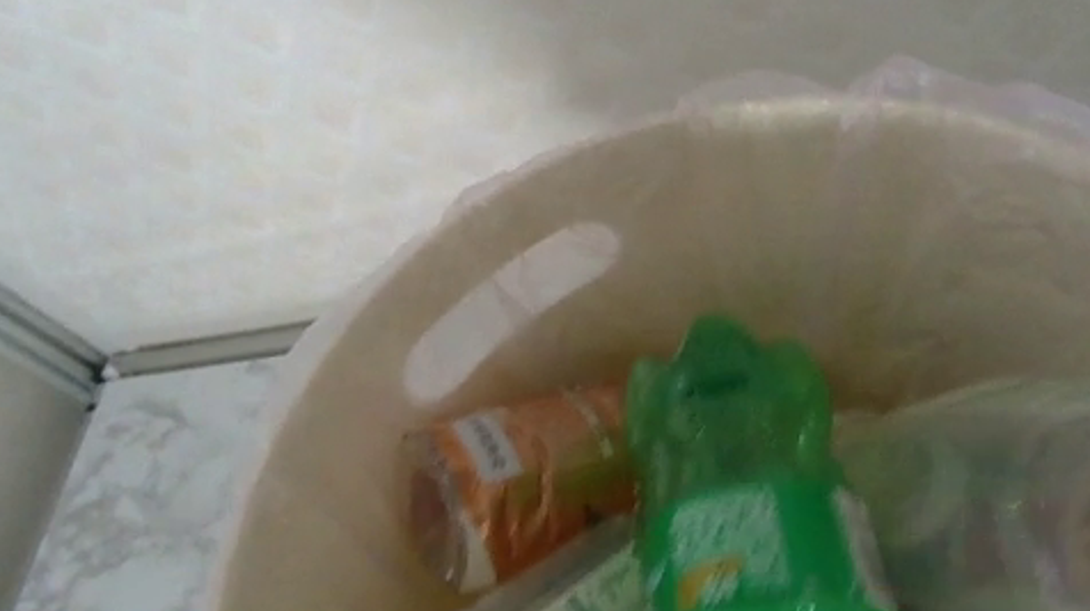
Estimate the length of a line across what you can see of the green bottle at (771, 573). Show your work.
Actual size ≈ 5.3 cm
Opposite edges: (652, 589), (874, 560)
Size in pixels = √((874 − 652)² + (589 − 560)²) = 224 px
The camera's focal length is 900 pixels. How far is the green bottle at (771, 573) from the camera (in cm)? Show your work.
Distance from the camera = focal length × actual size / size in pixels = 900 × 5.3 / 224 = 21.3 cm
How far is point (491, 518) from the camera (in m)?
0.270
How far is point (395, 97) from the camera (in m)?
0.529
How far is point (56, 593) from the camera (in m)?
0.709
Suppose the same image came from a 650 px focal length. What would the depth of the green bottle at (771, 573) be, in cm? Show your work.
Distance from the camera = focal length × actual size / size in pixels = 650 × 5.3 / 224 = 15.4 cm
